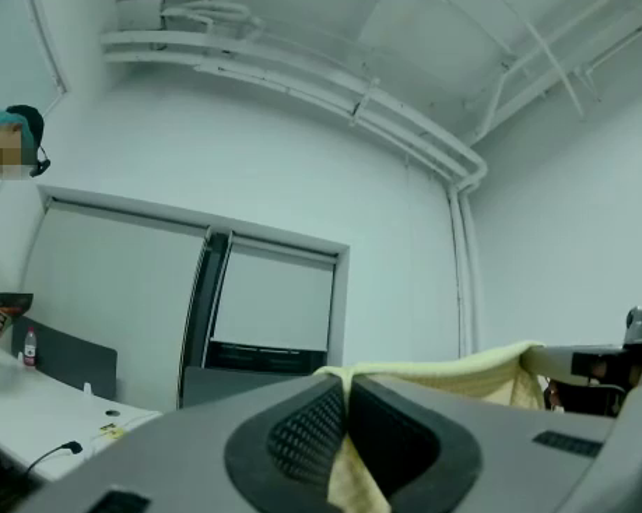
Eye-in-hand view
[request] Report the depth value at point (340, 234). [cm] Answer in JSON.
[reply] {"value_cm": 130.5}
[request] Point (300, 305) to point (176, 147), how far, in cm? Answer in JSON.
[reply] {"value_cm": 125.6}
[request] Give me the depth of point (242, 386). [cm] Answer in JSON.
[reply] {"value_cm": 82.3}
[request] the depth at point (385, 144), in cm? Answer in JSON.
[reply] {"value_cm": 177.1}
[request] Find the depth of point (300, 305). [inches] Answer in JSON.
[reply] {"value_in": 50.1}
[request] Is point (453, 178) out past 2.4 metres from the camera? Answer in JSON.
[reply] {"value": false}
